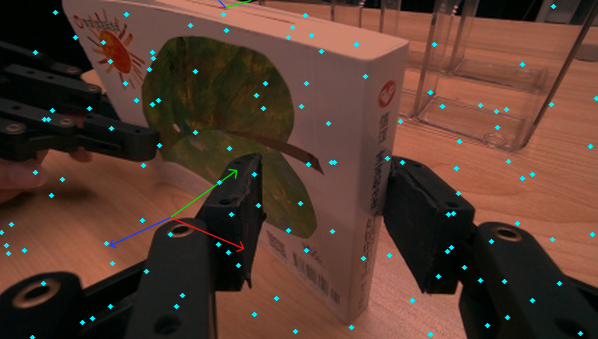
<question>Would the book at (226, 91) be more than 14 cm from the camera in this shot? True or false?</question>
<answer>False.</answer>
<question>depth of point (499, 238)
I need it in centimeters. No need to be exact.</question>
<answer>7</answer>
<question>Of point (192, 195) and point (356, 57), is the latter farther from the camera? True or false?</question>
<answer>False.</answer>
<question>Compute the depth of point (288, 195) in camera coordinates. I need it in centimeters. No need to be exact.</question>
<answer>11</answer>
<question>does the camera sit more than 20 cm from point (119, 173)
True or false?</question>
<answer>True.</answer>
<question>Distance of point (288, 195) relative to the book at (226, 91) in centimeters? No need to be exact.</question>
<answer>4</answer>
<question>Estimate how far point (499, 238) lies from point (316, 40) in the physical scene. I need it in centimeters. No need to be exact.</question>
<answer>6</answer>
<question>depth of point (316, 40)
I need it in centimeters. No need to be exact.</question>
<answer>7</answer>
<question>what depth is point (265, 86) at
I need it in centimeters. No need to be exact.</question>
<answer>9</answer>
